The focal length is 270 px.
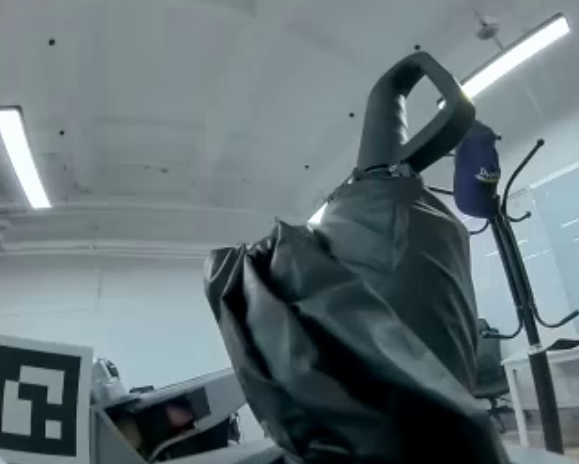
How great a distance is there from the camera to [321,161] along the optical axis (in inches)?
162.37

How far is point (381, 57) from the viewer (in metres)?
2.679

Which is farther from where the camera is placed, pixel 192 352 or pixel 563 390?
pixel 192 352

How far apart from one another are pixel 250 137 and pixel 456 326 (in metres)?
3.783

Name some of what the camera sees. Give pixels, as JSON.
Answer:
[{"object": "handle", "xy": [412, 110]}]

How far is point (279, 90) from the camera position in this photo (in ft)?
10.030

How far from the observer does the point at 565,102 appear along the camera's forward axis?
6.627 ft

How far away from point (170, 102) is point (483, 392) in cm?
465.0

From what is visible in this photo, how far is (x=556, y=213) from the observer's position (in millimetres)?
2009

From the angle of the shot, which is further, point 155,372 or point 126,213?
point 126,213

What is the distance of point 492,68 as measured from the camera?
1695 mm

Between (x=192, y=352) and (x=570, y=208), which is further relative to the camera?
(x=192, y=352)

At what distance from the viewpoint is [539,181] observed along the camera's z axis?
7.300ft

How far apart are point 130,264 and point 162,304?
27.92 inches

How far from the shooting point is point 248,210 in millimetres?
4331

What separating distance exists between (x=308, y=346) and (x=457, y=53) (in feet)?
11.090

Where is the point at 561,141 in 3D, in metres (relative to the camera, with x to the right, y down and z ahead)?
(2.752, -1.191, 2.046)

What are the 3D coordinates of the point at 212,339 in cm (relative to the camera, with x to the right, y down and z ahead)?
(-109.1, 138.5, 359.6)
